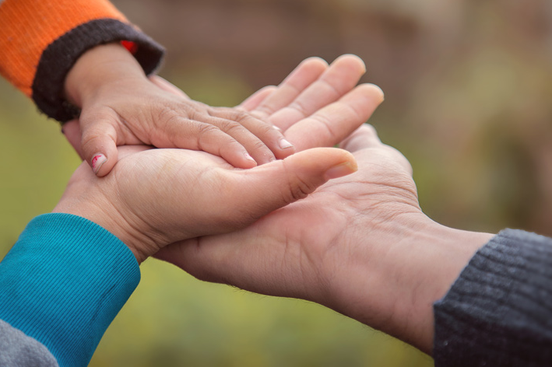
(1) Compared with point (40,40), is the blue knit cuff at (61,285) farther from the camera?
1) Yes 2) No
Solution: 2
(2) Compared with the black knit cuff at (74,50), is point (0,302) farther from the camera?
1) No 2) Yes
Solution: 1
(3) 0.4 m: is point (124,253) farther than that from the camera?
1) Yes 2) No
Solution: 2
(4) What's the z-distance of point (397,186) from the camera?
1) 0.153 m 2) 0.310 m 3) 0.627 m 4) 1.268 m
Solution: 2
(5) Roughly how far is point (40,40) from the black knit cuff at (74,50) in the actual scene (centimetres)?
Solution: 1.9 cm
